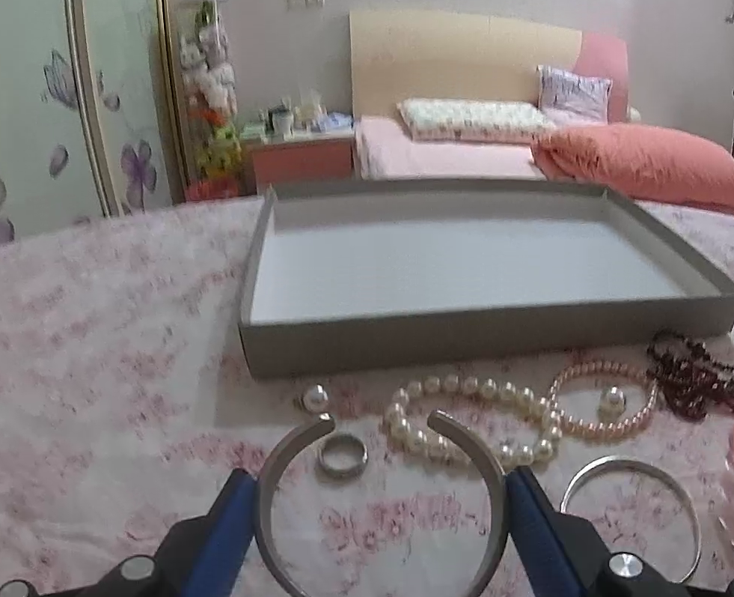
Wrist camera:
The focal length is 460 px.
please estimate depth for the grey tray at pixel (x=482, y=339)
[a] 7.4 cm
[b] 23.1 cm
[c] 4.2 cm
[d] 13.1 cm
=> b
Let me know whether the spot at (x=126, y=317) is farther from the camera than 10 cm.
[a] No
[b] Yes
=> b
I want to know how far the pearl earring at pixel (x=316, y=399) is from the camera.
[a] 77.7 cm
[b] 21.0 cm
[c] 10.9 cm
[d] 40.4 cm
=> b
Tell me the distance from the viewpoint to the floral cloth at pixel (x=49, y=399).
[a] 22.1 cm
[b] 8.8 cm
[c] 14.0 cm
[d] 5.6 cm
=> a
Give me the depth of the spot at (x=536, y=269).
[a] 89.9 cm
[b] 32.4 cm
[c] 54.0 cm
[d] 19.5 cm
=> b
